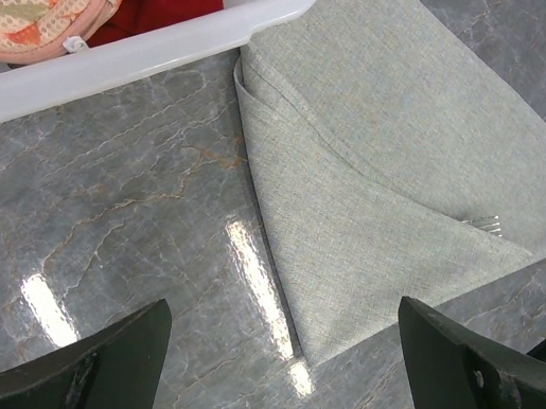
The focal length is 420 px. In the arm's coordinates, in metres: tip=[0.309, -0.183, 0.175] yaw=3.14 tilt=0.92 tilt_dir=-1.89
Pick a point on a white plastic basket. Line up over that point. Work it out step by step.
White plastic basket: at (4, 95)
Going straight down, the gripper lands at: (200, 276)
Error right in the image ≈ -0.096 m
Error up in the image ≈ 0.082 m
Image right, in the arm's axes = (cos(yaw), sin(yaw)) = (cos(3.14), sin(3.14)) = (-1.000, 0.002)
Image up, in the arm's axes = (-sin(yaw), cos(yaw)) = (-0.002, -1.000)
Move = error right * image right + error up * image up = -0.096 * (-1.000, 0.002) + 0.082 * (-0.002, -1.000) = (0.096, -0.082) m
Target = tip + move = (0.309, -0.183) + (0.096, -0.082) = (0.405, -0.265) m
Distance to move = sqrt(0.096^2 + (-0.082)^2) = 0.126 m
Lined up to begin with (within 0.02 m)? 0.126 >= 0.02, so no
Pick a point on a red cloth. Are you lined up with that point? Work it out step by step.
Red cloth: at (137, 16)
Going straight down, the gripper lands at: (200, 276)
Error right in the image ≈ -0.043 m
Error up in the image ≈ 0.160 m
Image right, in the arm's axes = (cos(yaw), sin(yaw)) = (cos(3.14), sin(3.14)) = (-1.000, 0.002)
Image up, in the arm's axes = (-sin(yaw), cos(yaw)) = (-0.002, -1.000)
Move = error right * image right + error up * image up = -0.043 * (-1.000, 0.002) + 0.160 * (-0.002, -1.000) = (0.043, -0.160) m
Target = tip + move = (0.309, -0.183) + (0.043, -0.160) = (0.352, -0.343) m
Distance to move = sqrt(0.043^2 + (-0.160)^2) = 0.166 m
Lined up (within 0.02 m)? 0.166 >= 0.02, so no
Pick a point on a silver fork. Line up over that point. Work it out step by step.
Silver fork: at (488, 223)
Going straight down, the gripper lands at: (200, 276)
Error right in the image ≈ 0.286 m
Error up in the image ≈ 0.043 m
Image right, in the arm's axes = (cos(yaw), sin(yaw)) = (cos(3.14), sin(3.14)) = (-1.000, 0.002)
Image up, in the arm's axes = (-sin(yaw), cos(yaw)) = (-0.002, -1.000)
Move = error right * image right + error up * image up = 0.286 * (-1.000, 0.002) + 0.043 * (-0.002, -1.000) = (-0.286, -0.042) m
Target = tip + move = (0.309, -0.183) + (-0.286, -0.042) = (0.023, -0.225) m
Distance to move = sqrt((-0.286)^2 + (-0.042)^2) = 0.289 m
Lined up to begin with (within 0.02 m)? 0.289 >= 0.02, so no
